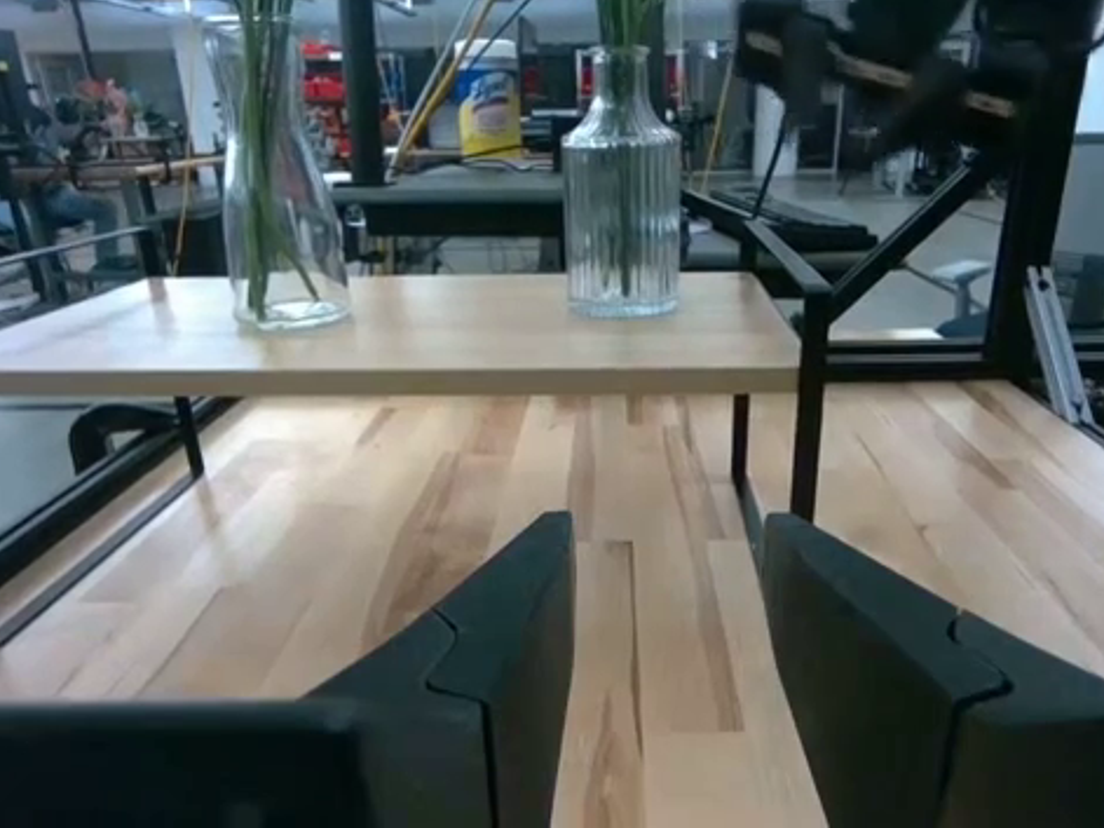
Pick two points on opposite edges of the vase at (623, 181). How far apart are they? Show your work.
Actual size ≈ 5.8 cm
Edges: (566, 184), (678, 180)
Apparent size = √((678 - 566)² + (184 - 180)²) = 112 px
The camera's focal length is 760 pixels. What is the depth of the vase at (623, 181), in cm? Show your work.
Depth = focal length × actual size / apparent size = 760 × 5.8 / 112 = 39.4 cm
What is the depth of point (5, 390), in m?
0.329
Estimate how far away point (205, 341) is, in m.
0.365
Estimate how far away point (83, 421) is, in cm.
58.7
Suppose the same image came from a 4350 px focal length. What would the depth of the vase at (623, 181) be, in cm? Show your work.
Depth = focal length × actual size / apparent size = 4350 × 5.8 / 112 = 225.3 cm
